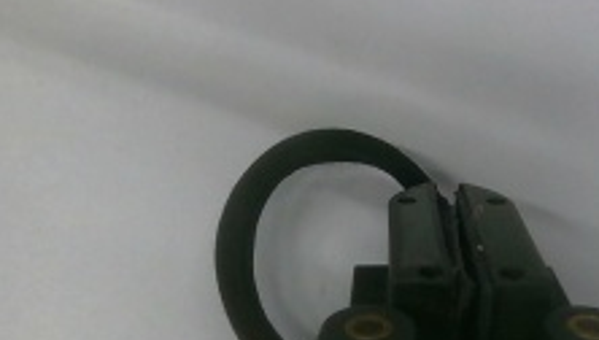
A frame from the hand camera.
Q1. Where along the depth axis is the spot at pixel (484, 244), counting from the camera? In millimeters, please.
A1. Around 83 millimeters

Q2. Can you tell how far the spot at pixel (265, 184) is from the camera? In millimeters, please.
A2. Around 122 millimeters

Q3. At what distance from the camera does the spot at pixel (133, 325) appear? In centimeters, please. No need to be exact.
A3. Around 12 centimeters

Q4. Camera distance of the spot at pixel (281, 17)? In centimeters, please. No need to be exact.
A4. Around 14 centimeters

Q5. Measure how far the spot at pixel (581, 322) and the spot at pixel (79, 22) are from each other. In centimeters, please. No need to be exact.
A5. Around 13 centimeters

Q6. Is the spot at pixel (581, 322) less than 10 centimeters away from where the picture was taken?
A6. Yes

